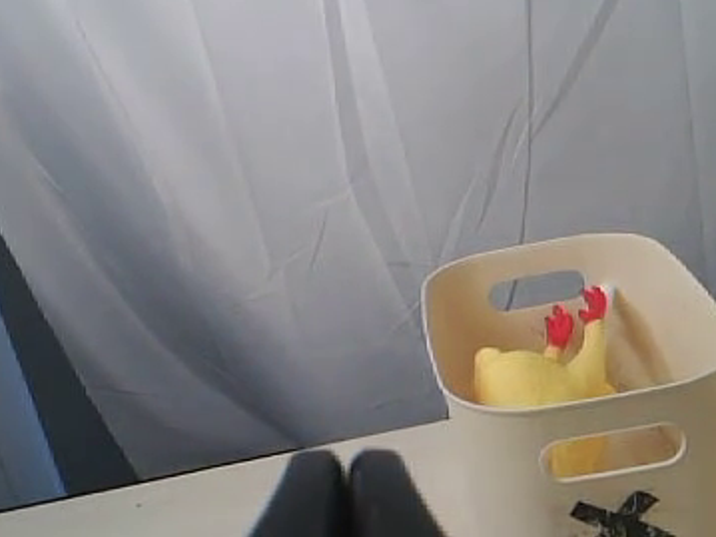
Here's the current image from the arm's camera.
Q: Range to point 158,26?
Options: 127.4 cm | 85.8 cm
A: 85.8 cm
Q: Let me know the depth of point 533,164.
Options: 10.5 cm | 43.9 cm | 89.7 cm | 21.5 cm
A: 89.7 cm
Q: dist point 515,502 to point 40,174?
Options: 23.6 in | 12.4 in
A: 23.6 in
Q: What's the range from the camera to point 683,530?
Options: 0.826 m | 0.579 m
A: 0.579 m
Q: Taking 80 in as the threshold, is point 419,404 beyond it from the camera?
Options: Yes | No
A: No
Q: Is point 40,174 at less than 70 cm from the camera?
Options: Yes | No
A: No
